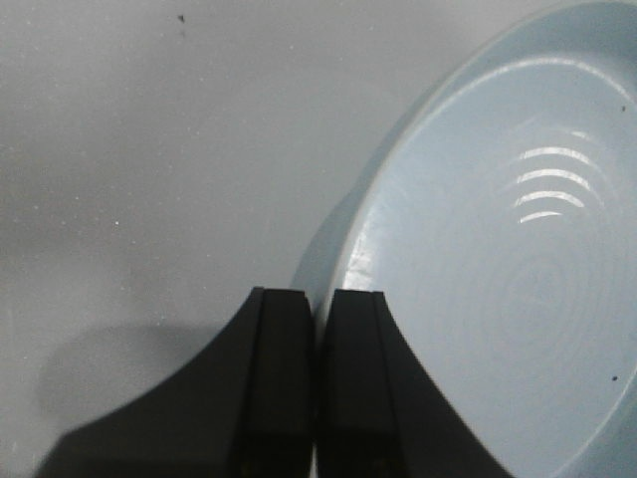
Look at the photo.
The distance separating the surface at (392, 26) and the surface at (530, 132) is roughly 7 cm.
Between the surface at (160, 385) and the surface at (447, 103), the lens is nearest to the surface at (160, 385).
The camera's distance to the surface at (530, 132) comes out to 15 cm.
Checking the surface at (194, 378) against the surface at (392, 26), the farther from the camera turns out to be the surface at (392, 26).
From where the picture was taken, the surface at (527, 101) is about 15 cm away.
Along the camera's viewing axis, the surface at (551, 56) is 14 cm out.
